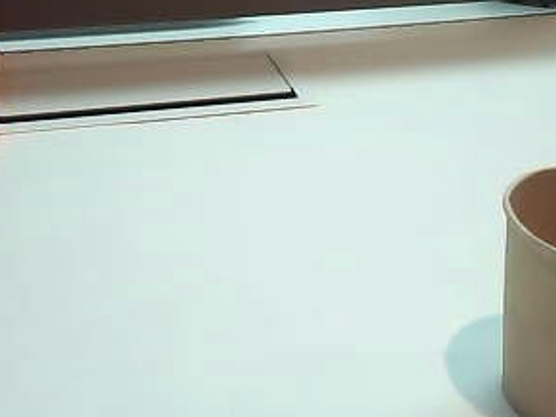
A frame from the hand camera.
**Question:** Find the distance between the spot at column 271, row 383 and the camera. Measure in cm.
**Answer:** ~38.0 centimeters.

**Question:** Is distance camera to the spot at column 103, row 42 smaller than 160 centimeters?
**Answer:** Yes.

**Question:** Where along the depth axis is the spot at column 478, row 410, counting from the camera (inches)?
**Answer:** ~14.5 inches.

